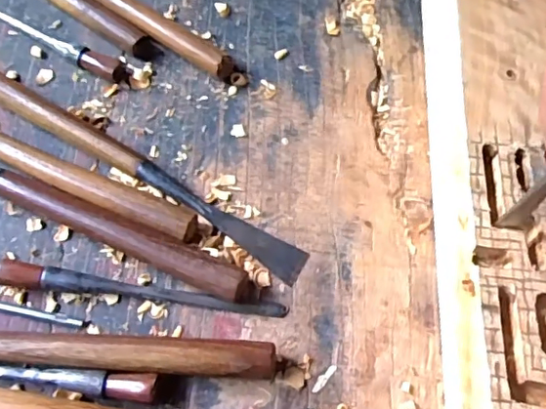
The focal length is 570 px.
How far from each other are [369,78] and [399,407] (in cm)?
20.0

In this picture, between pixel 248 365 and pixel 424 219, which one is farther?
pixel 424 219

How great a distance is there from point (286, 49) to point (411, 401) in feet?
0.75

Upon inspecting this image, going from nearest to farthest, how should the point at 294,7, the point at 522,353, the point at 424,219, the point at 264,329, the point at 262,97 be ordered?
the point at 522,353, the point at 264,329, the point at 424,219, the point at 262,97, the point at 294,7

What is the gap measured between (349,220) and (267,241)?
48 millimetres

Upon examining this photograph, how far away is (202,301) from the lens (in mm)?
297

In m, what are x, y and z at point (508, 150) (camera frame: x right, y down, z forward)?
(0.126, -0.029, 0.308)

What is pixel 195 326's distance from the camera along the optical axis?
29.4cm

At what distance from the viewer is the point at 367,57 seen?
0.37 metres

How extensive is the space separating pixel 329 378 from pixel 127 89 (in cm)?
21.5

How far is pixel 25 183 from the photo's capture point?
1.025 feet

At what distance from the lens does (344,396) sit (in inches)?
10.96

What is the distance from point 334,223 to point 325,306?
0.05 metres

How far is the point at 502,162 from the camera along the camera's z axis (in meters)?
0.30

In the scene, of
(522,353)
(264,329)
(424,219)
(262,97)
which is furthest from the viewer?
(262,97)

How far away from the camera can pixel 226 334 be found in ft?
0.95

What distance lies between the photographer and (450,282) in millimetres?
288

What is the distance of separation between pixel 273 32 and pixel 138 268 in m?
0.18

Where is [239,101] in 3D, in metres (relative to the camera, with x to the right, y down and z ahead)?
(-0.021, -0.065, 0.356)

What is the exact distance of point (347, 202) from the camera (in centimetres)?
32.4

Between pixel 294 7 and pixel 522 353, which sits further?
pixel 294 7

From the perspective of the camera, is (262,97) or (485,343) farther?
(262,97)

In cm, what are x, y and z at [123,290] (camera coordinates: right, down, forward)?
(-7.9, 4.5, 29.6)
